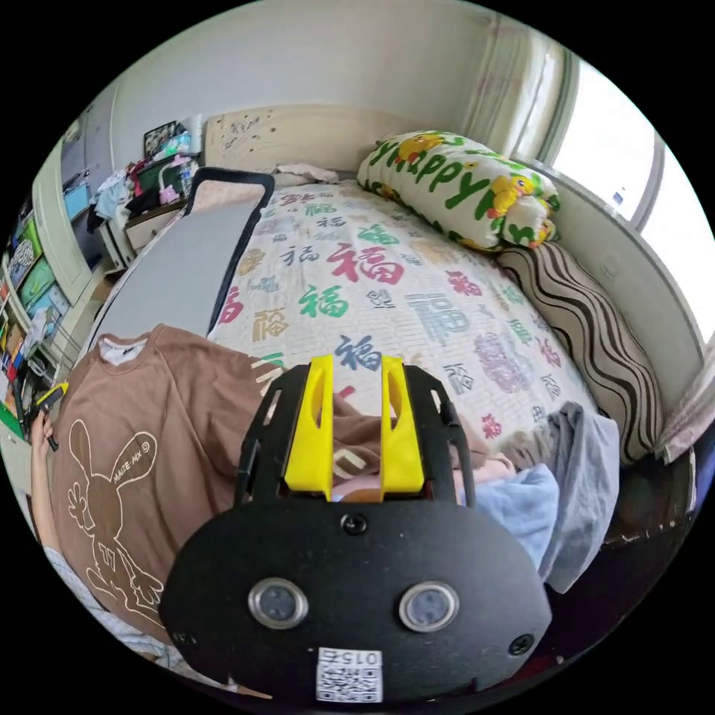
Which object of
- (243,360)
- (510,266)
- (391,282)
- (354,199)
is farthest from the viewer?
(354,199)

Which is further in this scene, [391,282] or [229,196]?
[229,196]

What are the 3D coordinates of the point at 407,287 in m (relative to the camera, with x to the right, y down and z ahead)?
(0.119, -0.187, 0.501)

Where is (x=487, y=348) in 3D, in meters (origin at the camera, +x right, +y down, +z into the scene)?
(0.295, -0.032, 0.435)

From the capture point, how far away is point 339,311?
417 mm

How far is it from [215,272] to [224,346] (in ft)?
0.87

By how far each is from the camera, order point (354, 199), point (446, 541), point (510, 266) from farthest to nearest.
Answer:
point (354, 199) > point (510, 266) > point (446, 541)

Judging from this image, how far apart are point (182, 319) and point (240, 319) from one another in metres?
0.14

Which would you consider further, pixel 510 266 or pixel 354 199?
pixel 354 199

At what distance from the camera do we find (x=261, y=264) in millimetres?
488

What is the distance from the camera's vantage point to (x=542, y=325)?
55.7 centimetres

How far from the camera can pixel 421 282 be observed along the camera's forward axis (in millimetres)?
525

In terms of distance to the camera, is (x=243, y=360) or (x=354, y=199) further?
(x=354, y=199)

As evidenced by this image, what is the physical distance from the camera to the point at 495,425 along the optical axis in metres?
0.33

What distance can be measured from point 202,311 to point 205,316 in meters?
0.02

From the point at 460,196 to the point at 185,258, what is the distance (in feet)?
3.20

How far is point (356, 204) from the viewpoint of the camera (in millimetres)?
824

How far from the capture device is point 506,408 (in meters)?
0.35

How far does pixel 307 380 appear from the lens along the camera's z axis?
3.83 inches

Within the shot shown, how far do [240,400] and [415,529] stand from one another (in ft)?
1.05

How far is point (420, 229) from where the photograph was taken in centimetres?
76.4

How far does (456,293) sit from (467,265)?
0.23m

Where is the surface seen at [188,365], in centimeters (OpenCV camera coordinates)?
(-29.6, 0.6, 29.3)
